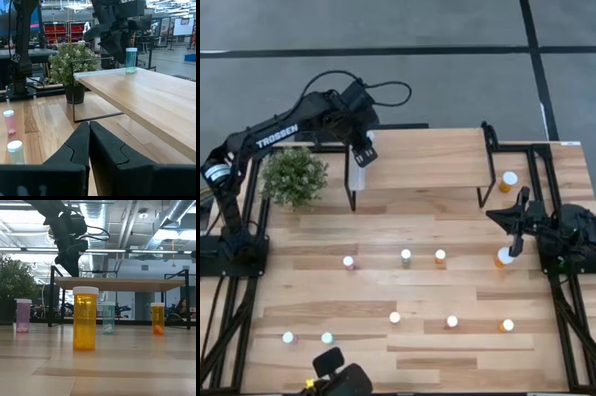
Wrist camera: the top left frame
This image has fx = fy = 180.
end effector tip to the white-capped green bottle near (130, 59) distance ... 38 centimeters
